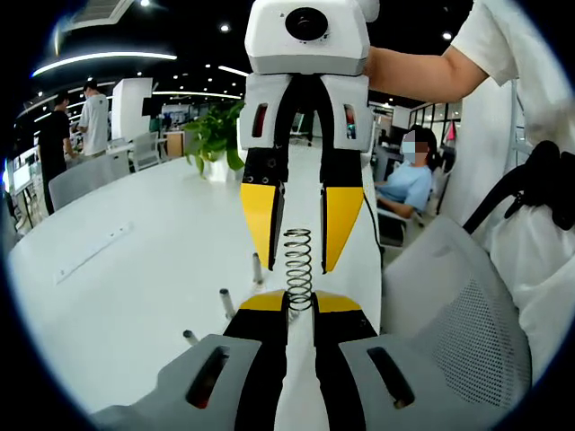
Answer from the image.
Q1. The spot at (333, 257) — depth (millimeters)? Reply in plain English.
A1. Depth: 96 mm.

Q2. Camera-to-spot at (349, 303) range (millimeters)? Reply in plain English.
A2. I'd say 87 mm.

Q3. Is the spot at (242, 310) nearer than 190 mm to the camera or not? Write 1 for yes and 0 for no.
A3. 1

